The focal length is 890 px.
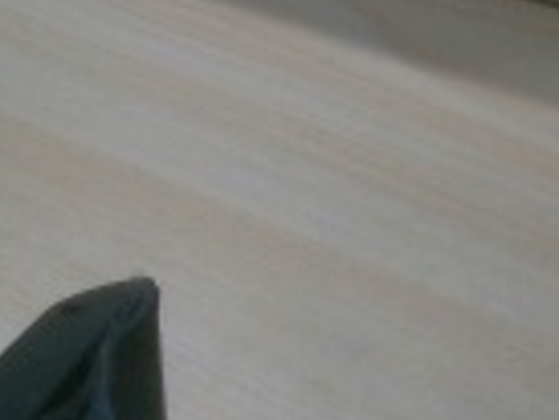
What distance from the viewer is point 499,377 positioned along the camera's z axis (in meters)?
0.151

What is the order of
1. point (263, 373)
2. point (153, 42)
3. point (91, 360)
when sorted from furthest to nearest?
1. point (153, 42)
2. point (263, 373)
3. point (91, 360)

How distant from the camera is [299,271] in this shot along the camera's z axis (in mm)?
173

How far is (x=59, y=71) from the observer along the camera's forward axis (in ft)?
0.729

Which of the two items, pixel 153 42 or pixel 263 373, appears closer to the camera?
pixel 263 373

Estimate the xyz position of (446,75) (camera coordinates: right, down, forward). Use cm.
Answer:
(3.8, -3.0, 19.9)

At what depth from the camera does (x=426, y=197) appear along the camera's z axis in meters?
0.178

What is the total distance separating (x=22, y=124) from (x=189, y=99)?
3.9 centimetres

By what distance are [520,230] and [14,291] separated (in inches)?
3.95

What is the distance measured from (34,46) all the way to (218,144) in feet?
0.204

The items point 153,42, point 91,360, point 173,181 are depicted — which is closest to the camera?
point 91,360

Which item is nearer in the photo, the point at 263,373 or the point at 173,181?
the point at 263,373

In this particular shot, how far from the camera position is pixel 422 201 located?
17.8 cm

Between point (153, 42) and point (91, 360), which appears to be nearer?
point (91, 360)

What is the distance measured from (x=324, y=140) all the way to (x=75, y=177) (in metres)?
0.054

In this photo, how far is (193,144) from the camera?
199mm

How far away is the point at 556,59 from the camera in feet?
0.643

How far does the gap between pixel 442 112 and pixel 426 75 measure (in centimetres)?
1.2

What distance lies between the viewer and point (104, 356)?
0.082 meters

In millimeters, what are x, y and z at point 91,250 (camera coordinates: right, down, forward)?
(-37, 9, 185)

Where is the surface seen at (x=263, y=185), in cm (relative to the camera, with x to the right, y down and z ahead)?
(-0.3, -0.5, 18.8)

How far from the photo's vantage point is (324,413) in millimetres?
153
